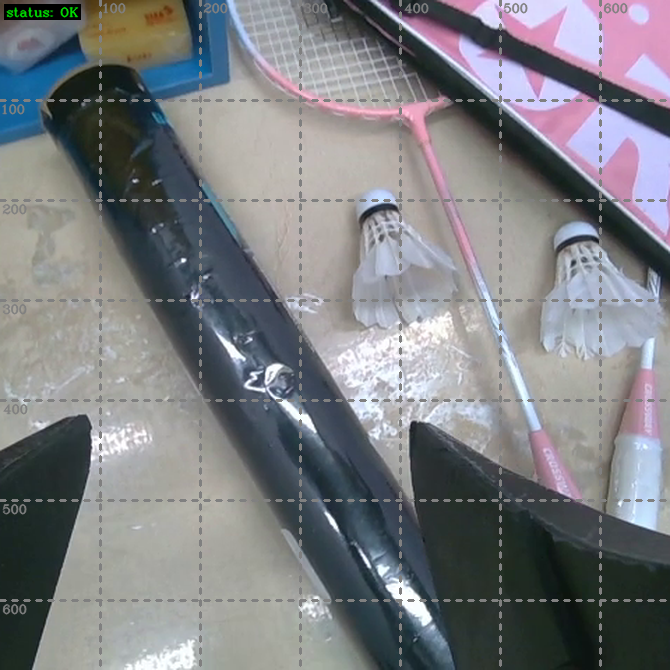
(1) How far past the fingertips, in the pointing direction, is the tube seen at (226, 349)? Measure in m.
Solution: 0.104 m ahead.
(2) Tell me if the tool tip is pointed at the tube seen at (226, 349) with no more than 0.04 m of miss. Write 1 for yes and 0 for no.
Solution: 0
